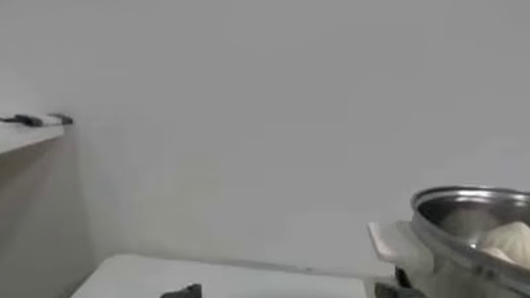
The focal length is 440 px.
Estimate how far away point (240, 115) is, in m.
0.710
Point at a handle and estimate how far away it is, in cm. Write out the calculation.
Position in the image: (400, 248)
Edge pixels: (375, 250), (425, 247)
Size in the image = √((425 - 375)² + (250 - 247)²) = 50 px
True size ≈ 4.3 cm
Depth = focal length · true size / size in the image = 440 · 4.3 / 50 = 37.8 cm
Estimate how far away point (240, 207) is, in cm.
75.2
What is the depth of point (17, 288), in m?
0.825
